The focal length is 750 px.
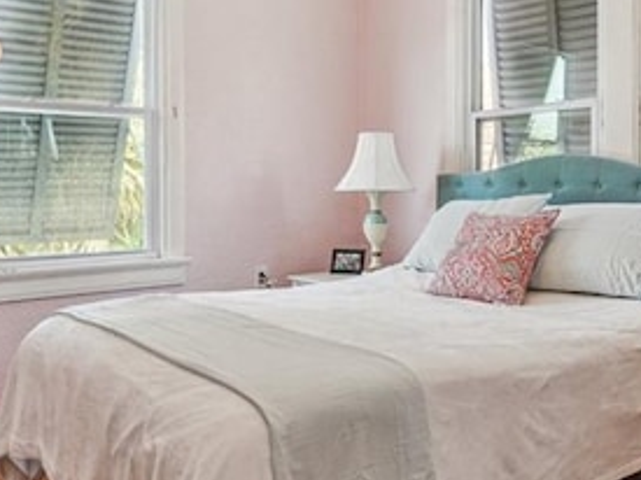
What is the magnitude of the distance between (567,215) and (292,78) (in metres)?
1.93

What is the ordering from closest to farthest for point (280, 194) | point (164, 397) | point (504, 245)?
point (164, 397) < point (504, 245) < point (280, 194)

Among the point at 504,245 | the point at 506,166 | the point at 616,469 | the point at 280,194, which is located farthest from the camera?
the point at 280,194

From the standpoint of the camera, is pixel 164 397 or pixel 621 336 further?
pixel 621 336

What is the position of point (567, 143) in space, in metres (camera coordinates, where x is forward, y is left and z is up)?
(3.43, -1.17, 0.46)

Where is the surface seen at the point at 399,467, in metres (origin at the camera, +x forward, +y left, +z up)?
(1.67, -0.18, -0.50)

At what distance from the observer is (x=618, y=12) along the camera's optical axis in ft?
9.98

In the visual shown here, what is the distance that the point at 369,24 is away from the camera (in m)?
4.43

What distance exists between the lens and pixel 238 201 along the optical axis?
407 centimetres

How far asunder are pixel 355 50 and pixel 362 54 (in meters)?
0.05

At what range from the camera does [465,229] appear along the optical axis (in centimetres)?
298

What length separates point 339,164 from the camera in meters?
4.45

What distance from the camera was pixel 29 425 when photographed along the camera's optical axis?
2.31 metres

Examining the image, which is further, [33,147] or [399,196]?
[399,196]

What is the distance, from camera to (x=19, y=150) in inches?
139

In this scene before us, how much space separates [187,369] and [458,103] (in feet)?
8.20

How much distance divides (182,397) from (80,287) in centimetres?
209

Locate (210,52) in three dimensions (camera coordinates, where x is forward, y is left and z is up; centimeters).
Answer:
(392, 56, 99)

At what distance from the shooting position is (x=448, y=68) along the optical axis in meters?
3.88

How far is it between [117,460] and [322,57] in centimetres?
303

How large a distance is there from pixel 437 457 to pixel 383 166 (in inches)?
86.4

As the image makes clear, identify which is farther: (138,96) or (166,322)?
(138,96)

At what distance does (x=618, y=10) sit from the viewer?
3.04 meters
